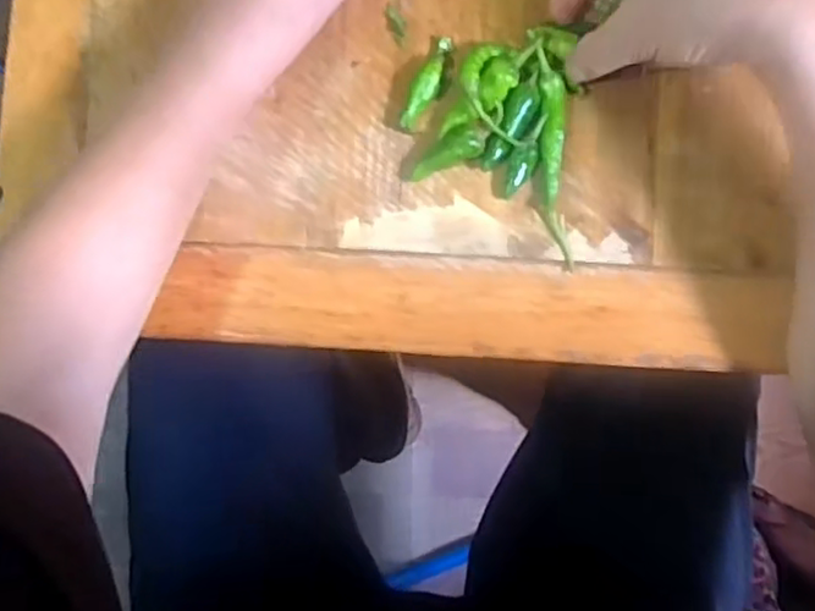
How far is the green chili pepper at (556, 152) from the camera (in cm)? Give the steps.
Edges: (558, 43), (564, 262)
Actual size: about 11.7 cm
Size in pixels = sqrt((564 - 558)^2 + (262 - 43)^2) = 219 px
Focal length: about 790 px
Depth = focal length * actual size / size in pixels = 790 * 11.7 / 219 = 42.2 cm
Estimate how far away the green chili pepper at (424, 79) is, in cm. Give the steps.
Edges: (444, 37), (407, 133)
Actual size: about 5.6 cm
Size in pixels = sqrt((444 - 407)^2 + (133 - 37)^2) = 103 px
Depth = focal length * actual size / size in pixels = 790 * 5.6 / 103 = 43.0 cm
